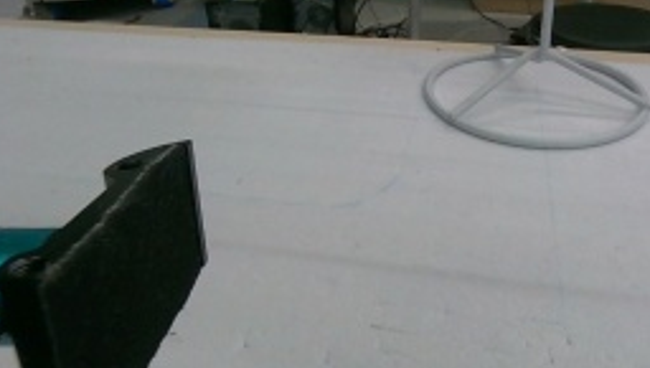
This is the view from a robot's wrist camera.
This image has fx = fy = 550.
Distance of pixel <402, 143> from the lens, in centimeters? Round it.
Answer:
30
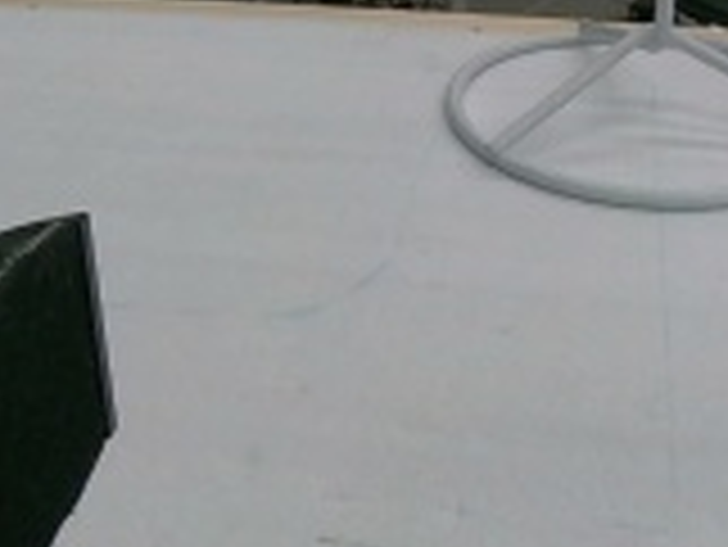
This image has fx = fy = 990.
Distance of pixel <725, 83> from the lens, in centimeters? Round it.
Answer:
35
